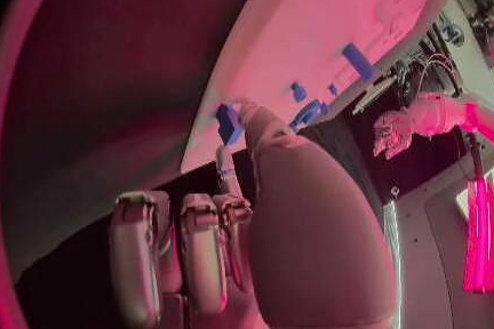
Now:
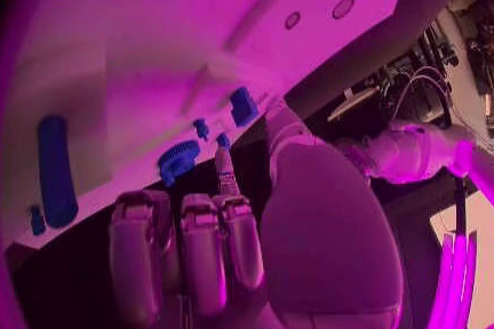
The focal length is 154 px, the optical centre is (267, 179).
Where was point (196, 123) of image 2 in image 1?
[330, 87]
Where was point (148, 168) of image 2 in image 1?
[293, 115]
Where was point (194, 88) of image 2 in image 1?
[348, 64]
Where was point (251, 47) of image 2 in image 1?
[371, 51]
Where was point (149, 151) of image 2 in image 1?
[309, 97]
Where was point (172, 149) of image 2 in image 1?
[312, 102]
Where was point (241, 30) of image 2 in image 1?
[372, 44]
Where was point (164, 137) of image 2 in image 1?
[319, 90]
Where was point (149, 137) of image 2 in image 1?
[319, 85]
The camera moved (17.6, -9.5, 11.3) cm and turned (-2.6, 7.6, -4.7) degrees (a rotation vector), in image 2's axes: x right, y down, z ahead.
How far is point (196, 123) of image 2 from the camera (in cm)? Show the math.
Match in image 1: (330, 87)
Lens distortion: too large to triangulate
Depth ≈ 15.4 cm
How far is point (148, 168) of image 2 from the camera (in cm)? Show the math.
Match in image 1: (293, 115)
Lens distortion: too large to triangulate
Depth ≈ 16.6 cm
